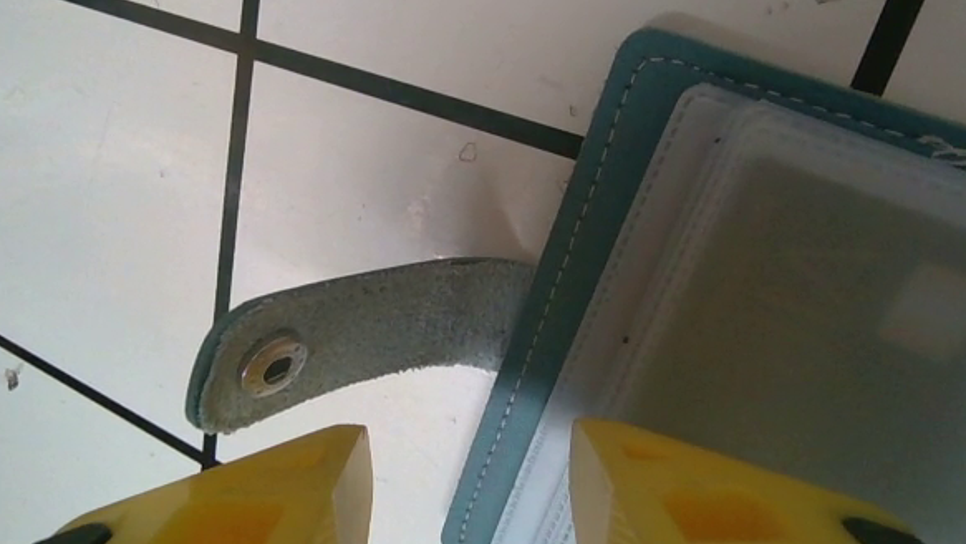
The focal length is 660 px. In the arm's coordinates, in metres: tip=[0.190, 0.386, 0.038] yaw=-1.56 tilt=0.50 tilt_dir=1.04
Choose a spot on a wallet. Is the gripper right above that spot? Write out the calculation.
Wallet: pixel (577, 251)
Where the gripper would land: (518, 395)
Gap right in the picture ≈ 0.010 m
Gap up in the picture ≈ 0.026 m
Picture right, in the arm's axes = (cos(yaw), sin(yaw)) = (cos(-1.56), sin(-1.56)) = (0.011, -1.000)
Picture up, in the arm's axes = (-sin(yaw), cos(yaw)) = (1.000, 0.011)
Move = gap right * picture right + gap up * picture up = 0.010 * (0.011, -1.000) + 0.026 * (1.000, 0.011) = (0.026, -0.010) m
New position = tip + move = (0.190, 0.386) + (0.026, -0.010) = (0.216, 0.376) m
Length of the move = sqrt(0.026^2 + (-0.010)^2) = 0.028 m
Lined up (within 0.02 m)? 0.028 >= 0.02, so no
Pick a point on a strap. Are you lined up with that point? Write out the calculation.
Strap: pixel (358, 337)
Where the gripper would land: (518, 395)
Gap right in the picture ≈ -0.019 m
Gap up in the picture ≈ 0.015 m
Picture right, in the arm's axes = (cos(yaw), sin(yaw)) = (cos(-1.56), sin(-1.56)) = (0.011, -1.000)
Picture up, in the arm's axes = (-sin(yaw), cos(yaw)) = (1.000, 0.011)
Move = gap right * picture right + gap up * picture up = -0.019 * (0.011, -1.000) + 0.015 * (1.000, 0.011) = (0.015, 0.019) m
New position = tip + move = (0.190, 0.386) + (0.015, 0.019) = (0.205, 0.405) m
Length of the move = sqrt(0.015^2 + 0.019^2) = 0.024 m
Lined up (within 0.02 m)? 0.024 >= 0.02, so no
